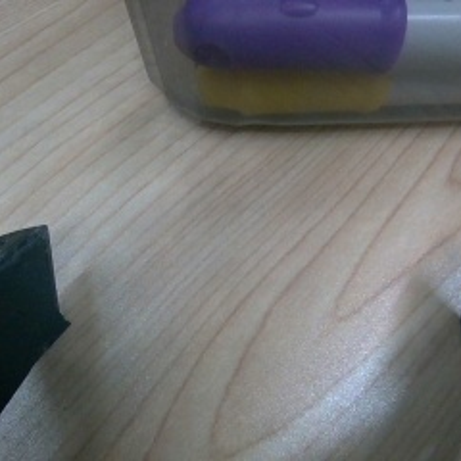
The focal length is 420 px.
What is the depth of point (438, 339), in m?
0.096
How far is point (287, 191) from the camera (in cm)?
11.2
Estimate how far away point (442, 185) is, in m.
0.114
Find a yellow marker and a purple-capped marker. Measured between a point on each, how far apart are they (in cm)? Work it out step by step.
Yellow marker: at (246, 91), depth ≈ 10.5 cm
Purple-capped marker: at (237, 33), depth ≈ 8.6 cm
Difference across the image ≈ 0.7 cm
Depth difference = 10.5 − 8.6 = 1.9 cm
Straight-line distance = √(difference across the image² + depth difference²) = √(0.7² + 1.9²) = 2.0 cm
